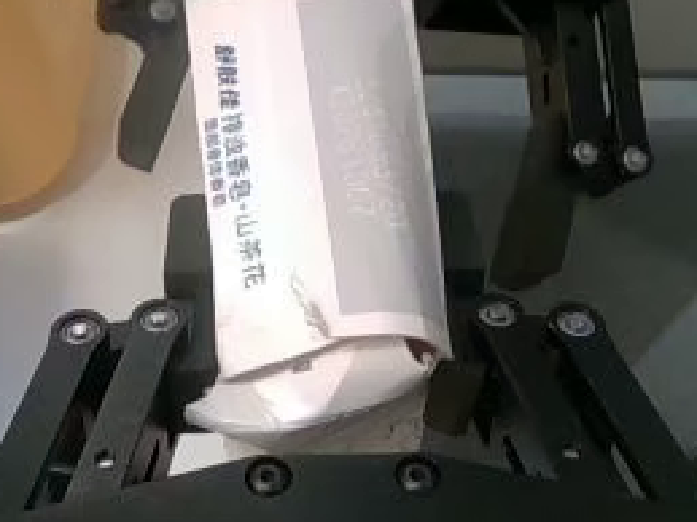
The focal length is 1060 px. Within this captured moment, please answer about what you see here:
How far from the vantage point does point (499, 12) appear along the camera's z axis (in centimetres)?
20.3

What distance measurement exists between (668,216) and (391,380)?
121.1cm

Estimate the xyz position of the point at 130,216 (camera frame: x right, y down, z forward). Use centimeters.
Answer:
(-8.4, -1.7, 40.5)

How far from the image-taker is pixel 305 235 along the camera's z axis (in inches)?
5.91

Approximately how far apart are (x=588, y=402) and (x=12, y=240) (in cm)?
30.0

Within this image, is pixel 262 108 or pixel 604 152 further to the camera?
pixel 604 152

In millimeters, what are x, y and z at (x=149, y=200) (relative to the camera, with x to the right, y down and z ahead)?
(-77, -24, 408)

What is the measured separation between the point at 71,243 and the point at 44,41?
89 mm

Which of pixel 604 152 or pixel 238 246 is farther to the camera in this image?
pixel 604 152

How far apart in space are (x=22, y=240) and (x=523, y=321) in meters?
0.287

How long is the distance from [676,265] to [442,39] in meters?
0.386

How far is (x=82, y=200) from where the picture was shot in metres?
0.408

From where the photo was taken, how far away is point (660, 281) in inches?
49.40

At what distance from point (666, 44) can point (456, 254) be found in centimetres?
117.5

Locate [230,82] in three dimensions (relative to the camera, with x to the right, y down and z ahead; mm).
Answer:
(-18, -27, 155)

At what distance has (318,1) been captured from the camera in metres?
0.156

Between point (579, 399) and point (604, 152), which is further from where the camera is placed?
point (604, 152)

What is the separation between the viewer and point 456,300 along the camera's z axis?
6.30 inches

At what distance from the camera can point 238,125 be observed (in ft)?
0.503

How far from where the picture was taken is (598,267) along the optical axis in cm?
126.2

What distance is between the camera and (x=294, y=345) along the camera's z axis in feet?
0.490
